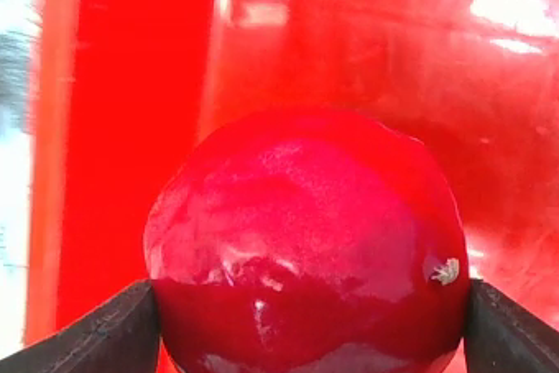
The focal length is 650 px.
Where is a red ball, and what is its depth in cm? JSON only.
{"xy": [306, 239], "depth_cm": 12.2}
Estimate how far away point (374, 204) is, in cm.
12.6
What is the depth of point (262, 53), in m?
0.245
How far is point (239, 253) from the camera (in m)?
0.124
